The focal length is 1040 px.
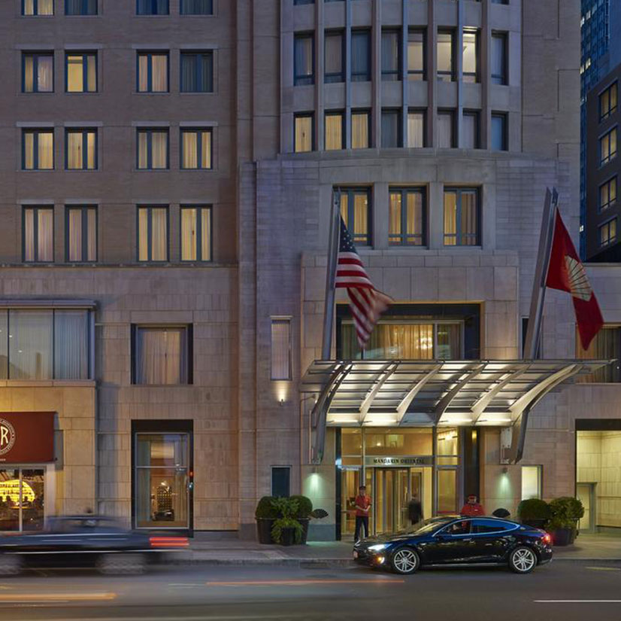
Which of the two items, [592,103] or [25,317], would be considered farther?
[592,103]

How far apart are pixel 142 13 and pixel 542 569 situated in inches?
960

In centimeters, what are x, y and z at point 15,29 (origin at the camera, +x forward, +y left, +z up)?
(3825, 1086, 1032)

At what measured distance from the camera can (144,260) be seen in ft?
125

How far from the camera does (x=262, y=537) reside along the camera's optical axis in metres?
34.1

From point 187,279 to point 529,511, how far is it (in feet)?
46.6

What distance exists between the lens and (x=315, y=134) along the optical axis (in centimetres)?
3688

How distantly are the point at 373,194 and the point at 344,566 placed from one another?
1341cm

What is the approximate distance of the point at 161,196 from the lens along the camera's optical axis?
38.1 metres

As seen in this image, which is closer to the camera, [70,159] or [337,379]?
[337,379]

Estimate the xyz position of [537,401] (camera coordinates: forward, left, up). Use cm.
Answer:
(3425, -749, -300)

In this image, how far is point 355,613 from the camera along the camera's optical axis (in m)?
19.0

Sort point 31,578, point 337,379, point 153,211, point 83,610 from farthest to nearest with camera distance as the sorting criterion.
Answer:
point 153,211 > point 337,379 > point 31,578 > point 83,610

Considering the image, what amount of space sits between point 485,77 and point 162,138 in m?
12.0

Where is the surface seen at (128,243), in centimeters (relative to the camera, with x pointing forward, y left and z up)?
(3784, 661, 244)

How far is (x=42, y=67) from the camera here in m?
38.5

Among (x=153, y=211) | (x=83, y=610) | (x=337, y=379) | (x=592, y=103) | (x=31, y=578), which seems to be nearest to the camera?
(x=83, y=610)

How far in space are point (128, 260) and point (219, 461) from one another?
795 cm

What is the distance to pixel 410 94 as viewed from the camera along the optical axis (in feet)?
121

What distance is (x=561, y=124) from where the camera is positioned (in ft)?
123

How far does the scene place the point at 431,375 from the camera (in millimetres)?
32094

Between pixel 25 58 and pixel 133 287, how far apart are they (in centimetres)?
960
